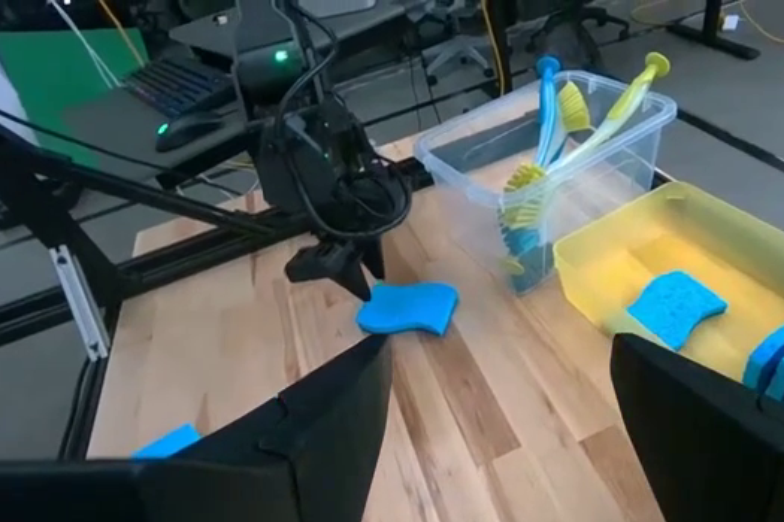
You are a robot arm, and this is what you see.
Q1. Going to the blue sponge seen at (678,303) and then back again, does the gripper move leftward first, in the camera's view?
A1. no

Q2. Would rotating the camera to the left push the blue sponge seen at (678,303) further from the centre of view?
A2. yes

